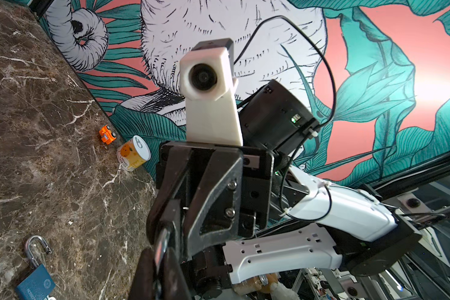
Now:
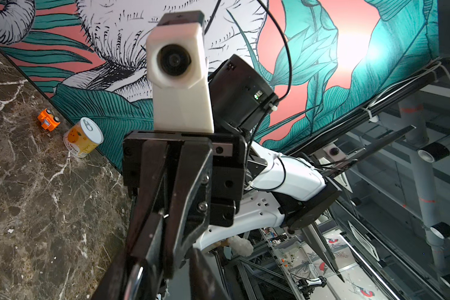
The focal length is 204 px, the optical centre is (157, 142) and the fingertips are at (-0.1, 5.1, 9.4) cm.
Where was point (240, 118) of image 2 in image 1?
[276, 140]
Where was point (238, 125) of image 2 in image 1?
[274, 148]
